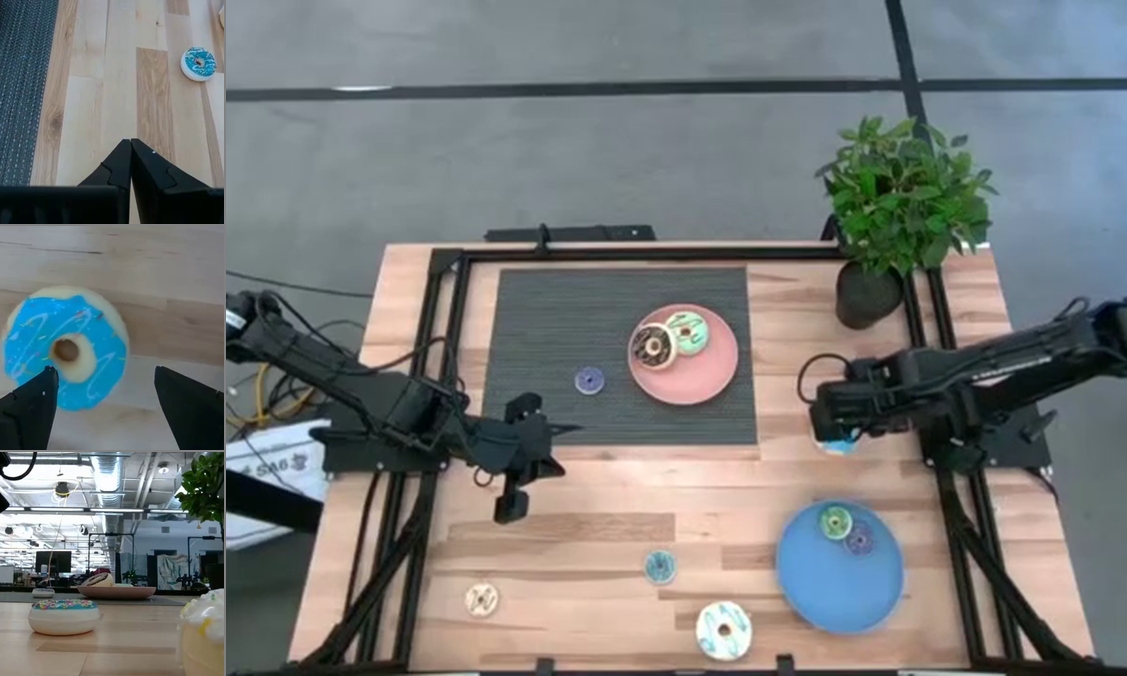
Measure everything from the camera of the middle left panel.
measured fingertip distance to the blue-iced donut near (67, 355) (centimeters) = 3.6
